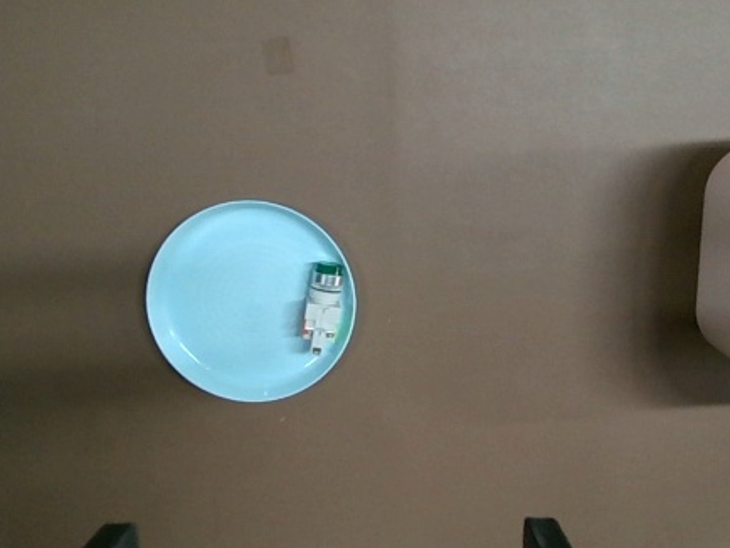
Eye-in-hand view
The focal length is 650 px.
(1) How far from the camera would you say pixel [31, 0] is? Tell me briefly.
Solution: Pixel [31, 0] lies at roughly 21.4in from the camera.
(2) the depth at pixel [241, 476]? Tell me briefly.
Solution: From the lens, pixel [241, 476] is about 24.9in away.
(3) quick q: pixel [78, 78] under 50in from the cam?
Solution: yep
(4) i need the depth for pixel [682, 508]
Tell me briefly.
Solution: The camera sees pixel [682, 508] at a depth of 26.1in.
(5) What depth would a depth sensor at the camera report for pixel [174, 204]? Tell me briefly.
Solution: From the lens, pixel [174, 204] is about 22.8in away.
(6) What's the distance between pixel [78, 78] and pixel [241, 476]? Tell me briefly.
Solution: Pixel [241, 476] lies at a distance from pixel [78, 78] of about 15.4in.
